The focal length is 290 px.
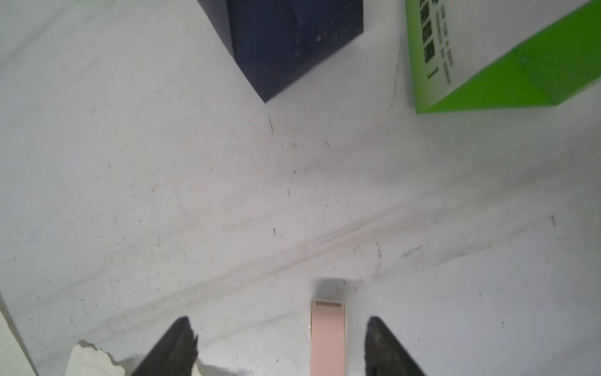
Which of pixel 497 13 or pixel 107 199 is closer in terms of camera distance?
pixel 497 13

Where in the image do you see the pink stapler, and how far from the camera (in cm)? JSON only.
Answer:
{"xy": [327, 361], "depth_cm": 20.6}

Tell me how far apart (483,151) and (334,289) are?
0.15 meters

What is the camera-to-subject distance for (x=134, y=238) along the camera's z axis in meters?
0.26

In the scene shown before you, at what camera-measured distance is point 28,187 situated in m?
0.29

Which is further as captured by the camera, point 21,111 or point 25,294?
point 21,111

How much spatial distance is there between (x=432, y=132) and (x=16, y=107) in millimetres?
431

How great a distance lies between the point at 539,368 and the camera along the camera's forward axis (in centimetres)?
21.2

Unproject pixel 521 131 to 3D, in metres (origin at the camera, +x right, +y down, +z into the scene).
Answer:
(0.161, -0.039, 0.227)

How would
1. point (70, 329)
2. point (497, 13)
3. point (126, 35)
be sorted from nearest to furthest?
point (497, 13) → point (70, 329) → point (126, 35)

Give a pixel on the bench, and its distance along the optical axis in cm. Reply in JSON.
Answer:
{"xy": [188, 200], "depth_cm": 25.9}

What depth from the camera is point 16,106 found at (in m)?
0.30

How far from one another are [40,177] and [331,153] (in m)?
0.30

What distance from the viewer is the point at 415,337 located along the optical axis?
0.22 meters

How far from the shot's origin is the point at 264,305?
0.790 feet

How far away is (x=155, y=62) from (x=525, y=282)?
35.5cm

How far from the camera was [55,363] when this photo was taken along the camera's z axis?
264 mm

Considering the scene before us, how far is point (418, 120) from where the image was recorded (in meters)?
0.24

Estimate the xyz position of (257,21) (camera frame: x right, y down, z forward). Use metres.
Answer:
(-0.027, -0.095, 0.171)
